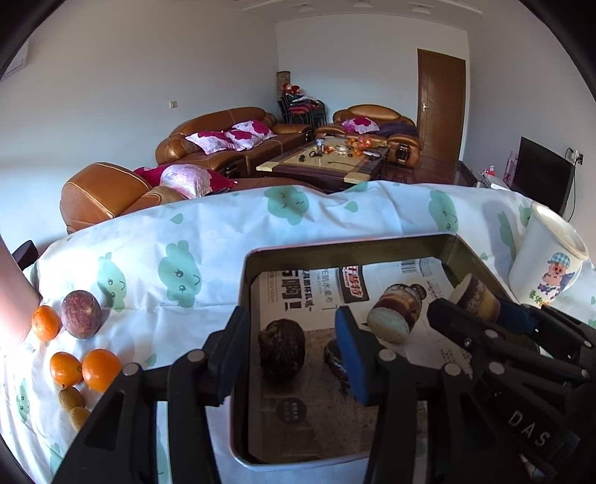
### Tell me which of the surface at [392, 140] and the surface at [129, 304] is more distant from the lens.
The surface at [392, 140]

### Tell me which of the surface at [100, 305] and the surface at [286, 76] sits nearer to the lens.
The surface at [100, 305]

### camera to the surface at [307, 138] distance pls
Roughly 3.12 m

